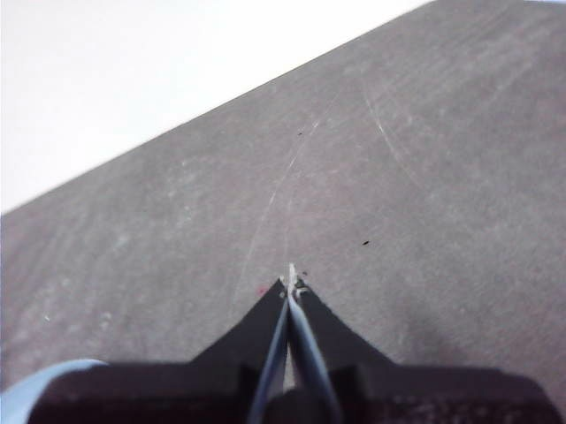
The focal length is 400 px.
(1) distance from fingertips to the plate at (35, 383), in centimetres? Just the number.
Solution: 27.3
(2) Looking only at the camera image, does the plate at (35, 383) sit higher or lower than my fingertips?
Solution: lower
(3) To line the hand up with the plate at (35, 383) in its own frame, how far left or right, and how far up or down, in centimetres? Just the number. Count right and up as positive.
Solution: [-19.0, -15.7]
